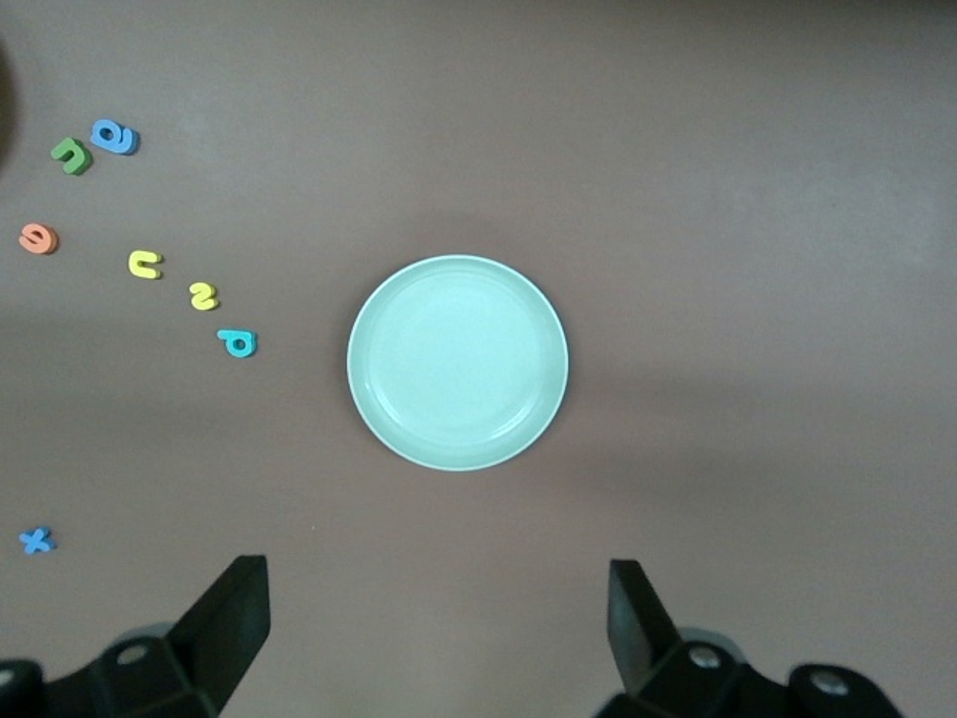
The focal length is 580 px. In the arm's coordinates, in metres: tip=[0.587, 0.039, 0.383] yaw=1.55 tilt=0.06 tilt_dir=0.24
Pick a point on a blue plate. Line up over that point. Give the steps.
Blue plate: at (456, 362)
Spot straight below the gripper: (459, 353)
Offset right in the image ~ -0.004 m
Offset up in the image ~ -0.008 m
Image right, in the arm's axes = (cos(yaw), sin(yaw)) = (cos(1.55), sin(1.55)) = (0.021, 1.000)
Image up, in the arm's axes = (-sin(yaw), cos(yaw)) = (-1.000, 0.021)
Move = offset right * image right + offset up * image up = -0.004 * (0.021, 1.000) + (-0.008) * (-1.000, 0.021) = (0.008, -0.004) m
Goal = tip + move = (0.587, 0.039) + (0.008, -0.004) = (0.595, 0.035) m
Length of the move = sqrt(0.008**2 + (-0.004)**2) = 0.009 m
Lined up to begin with (within 0.02 m)? 0.009 < 0.02, so yes
